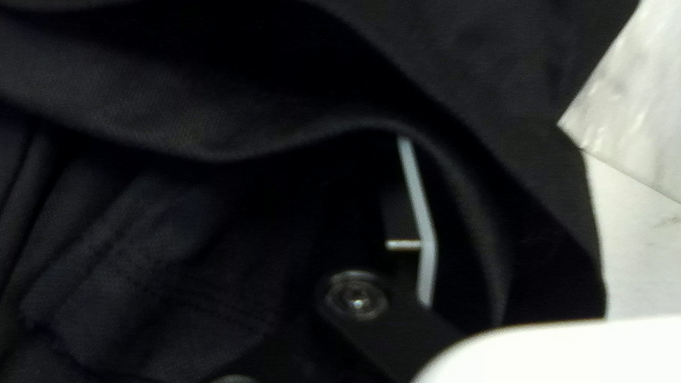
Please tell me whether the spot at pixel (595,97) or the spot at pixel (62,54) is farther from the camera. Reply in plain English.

the spot at pixel (595,97)

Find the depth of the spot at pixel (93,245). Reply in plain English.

I'd estimate 15.7 cm.

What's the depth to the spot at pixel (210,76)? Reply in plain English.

Roughly 15.7 cm from the viewpoint.

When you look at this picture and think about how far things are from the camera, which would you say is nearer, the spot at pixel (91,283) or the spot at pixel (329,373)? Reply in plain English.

The spot at pixel (329,373) is in front.

